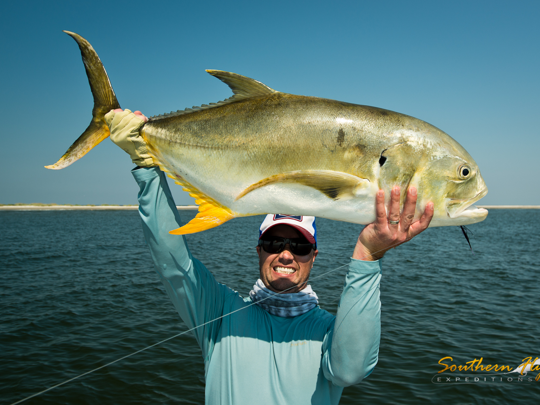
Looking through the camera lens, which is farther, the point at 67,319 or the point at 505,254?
the point at 505,254

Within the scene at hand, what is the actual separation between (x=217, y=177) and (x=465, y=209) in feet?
4.97

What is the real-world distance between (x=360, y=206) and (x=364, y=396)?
658 centimetres

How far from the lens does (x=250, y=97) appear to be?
2254 millimetres

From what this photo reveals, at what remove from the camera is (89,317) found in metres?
10.8

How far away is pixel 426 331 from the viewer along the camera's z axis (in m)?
9.87

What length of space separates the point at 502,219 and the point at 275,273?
300ft

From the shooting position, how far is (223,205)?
2.28 meters

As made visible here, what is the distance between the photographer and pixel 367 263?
2.04 meters

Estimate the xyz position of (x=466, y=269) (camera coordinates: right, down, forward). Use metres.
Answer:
(10.27, 3.51, 18.52)

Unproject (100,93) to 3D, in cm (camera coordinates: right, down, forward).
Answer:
(-116, -74, 244)

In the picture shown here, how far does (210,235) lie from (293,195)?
34.0m

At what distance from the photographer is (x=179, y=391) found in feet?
23.8

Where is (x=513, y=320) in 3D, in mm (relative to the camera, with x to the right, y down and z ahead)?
(7459, 3609, 10802)

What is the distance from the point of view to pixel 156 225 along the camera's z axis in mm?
2261

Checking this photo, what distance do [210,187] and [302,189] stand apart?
60cm

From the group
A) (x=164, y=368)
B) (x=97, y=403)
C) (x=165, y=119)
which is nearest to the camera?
(x=165, y=119)

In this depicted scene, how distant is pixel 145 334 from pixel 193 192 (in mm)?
8553

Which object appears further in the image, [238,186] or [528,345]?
[528,345]

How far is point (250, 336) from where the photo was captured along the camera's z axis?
95.3 inches

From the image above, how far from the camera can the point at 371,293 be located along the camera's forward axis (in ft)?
6.66

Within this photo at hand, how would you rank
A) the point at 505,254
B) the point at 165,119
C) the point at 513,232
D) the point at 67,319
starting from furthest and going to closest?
the point at 513,232, the point at 505,254, the point at 67,319, the point at 165,119

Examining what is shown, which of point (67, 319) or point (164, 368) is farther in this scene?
point (67, 319)
